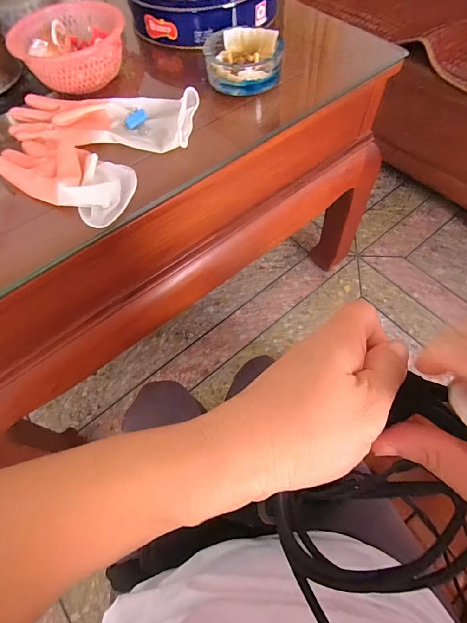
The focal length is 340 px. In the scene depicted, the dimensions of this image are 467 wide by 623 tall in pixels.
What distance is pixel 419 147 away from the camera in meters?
1.135

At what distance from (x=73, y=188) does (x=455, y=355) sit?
44.2cm

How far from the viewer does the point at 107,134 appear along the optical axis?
1.625 ft

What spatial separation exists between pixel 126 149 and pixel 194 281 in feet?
0.818

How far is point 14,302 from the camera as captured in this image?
432 mm

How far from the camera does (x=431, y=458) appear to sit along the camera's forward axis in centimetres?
15.7

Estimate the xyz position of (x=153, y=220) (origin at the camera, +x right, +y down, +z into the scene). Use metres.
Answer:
(-0.116, -0.132, 0.491)

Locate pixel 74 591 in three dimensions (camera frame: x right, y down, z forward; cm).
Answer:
(-36.4, 63.9, 77.0)

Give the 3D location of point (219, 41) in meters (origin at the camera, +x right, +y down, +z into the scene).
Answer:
(-0.024, -0.448, 0.561)

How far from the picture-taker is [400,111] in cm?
110.3

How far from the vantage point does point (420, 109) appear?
3.433 ft

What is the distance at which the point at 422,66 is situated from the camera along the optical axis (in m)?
0.949

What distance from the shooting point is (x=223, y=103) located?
58.0 centimetres

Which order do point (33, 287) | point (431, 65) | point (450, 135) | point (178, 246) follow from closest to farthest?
point (33, 287), point (178, 246), point (431, 65), point (450, 135)

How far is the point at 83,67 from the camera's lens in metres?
0.520

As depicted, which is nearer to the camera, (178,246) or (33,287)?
(33,287)

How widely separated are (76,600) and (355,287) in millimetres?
1087

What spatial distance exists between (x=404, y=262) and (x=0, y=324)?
1.109 metres

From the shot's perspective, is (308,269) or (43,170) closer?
(43,170)

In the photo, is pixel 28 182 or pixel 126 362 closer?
pixel 28 182

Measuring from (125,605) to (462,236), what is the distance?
1.340 meters

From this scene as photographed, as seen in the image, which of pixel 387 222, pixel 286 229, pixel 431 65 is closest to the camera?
pixel 286 229

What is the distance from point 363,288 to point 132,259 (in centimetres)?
79.6
